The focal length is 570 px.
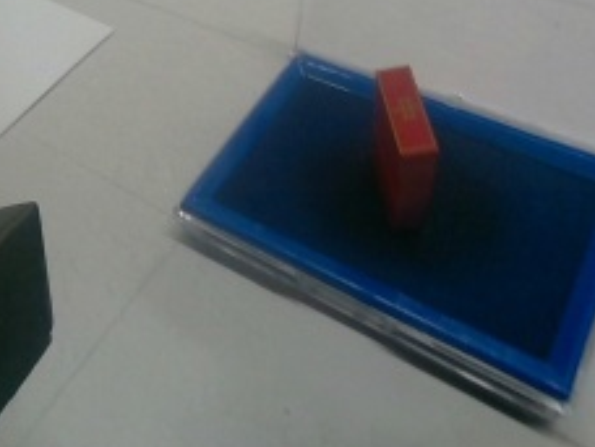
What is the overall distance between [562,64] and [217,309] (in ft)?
0.56

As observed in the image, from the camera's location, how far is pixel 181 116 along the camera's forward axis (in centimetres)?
24.2

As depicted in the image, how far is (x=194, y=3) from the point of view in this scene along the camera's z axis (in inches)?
10.92

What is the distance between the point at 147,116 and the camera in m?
0.24

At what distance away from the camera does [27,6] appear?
29.0cm

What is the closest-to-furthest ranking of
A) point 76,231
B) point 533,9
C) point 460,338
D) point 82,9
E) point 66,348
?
point 460,338, point 66,348, point 76,231, point 533,9, point 82,9

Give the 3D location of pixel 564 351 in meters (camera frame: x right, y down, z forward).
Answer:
(0.075, 0.036, 0.164)

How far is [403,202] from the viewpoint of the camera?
176mm

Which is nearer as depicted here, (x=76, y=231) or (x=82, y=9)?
(x=76, y=231)

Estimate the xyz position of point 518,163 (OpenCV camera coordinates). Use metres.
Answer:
(0.075, -0.021, 0.196)

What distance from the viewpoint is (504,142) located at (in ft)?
0.65

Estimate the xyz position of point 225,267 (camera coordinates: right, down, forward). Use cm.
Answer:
(-2.6, 1.6, 20.5)

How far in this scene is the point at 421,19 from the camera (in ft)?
0.84

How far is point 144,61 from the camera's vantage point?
261mm

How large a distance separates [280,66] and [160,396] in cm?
14.6

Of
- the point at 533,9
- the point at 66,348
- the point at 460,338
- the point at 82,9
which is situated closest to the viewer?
the point at 460,338

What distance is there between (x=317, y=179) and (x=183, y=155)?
0.06 m

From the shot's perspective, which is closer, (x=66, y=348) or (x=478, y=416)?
(x=478, y=416)

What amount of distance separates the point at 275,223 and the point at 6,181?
0.12m

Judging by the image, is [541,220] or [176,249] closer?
[541,220]

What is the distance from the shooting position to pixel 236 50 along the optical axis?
258 mm

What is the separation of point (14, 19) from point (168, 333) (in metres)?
0.20

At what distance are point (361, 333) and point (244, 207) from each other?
0.188ft
